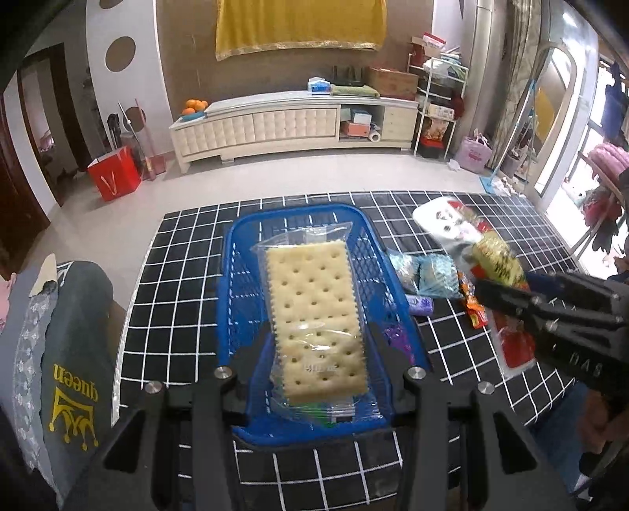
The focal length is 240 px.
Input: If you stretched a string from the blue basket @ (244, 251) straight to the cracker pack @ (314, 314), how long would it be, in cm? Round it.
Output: Approximately 22 cm.
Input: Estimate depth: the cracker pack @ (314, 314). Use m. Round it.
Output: Approximately 0.12 m.
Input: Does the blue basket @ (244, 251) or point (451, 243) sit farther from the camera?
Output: The blue basket @ (244, 251).
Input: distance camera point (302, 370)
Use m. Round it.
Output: Approximately 0.11 m.
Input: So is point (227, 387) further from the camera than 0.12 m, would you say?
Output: No.
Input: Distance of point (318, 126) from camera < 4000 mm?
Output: Yes.
